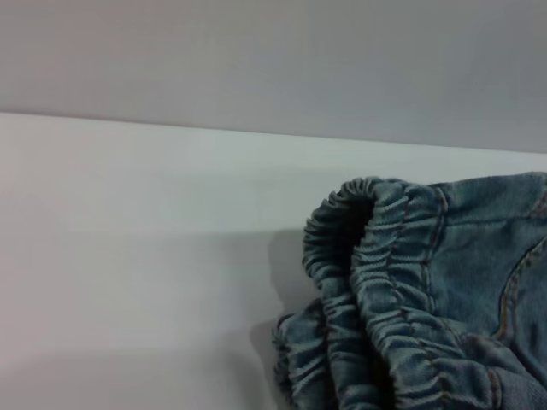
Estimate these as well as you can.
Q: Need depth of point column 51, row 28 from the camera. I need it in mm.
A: 238
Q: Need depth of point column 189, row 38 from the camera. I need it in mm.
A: 256
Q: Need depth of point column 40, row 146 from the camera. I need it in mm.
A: 256
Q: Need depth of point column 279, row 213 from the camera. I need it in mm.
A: 273
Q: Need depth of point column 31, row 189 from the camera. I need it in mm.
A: 237
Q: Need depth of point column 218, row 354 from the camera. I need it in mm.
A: 209
